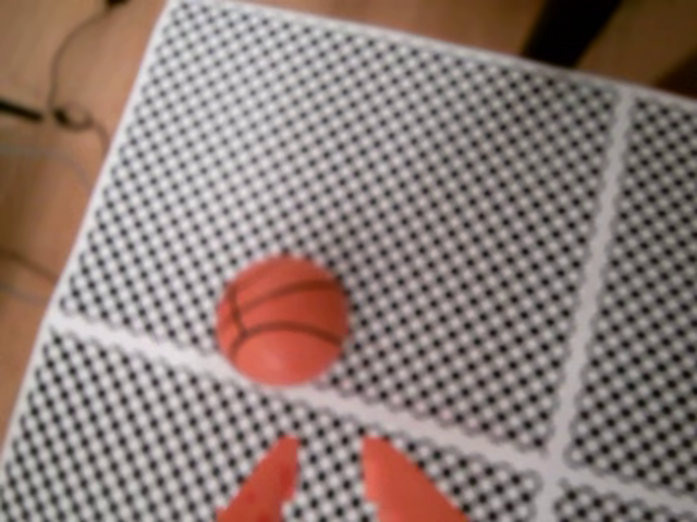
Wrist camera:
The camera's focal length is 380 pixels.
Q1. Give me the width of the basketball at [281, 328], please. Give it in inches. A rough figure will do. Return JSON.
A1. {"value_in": 2}

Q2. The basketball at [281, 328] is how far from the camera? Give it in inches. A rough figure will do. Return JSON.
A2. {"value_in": 6}

